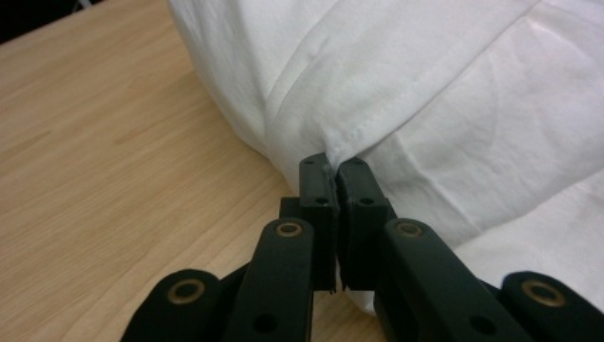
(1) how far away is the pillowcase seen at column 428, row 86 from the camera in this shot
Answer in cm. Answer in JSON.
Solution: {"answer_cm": 10.4}
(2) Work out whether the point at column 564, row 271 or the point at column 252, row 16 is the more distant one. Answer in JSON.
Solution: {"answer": "point at column 252, row 16"}
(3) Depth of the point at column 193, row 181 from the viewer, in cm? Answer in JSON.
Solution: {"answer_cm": 18.1}
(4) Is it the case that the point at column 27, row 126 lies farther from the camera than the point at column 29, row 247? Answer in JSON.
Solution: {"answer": true}
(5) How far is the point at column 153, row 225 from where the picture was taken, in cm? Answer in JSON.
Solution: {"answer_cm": 16.7}
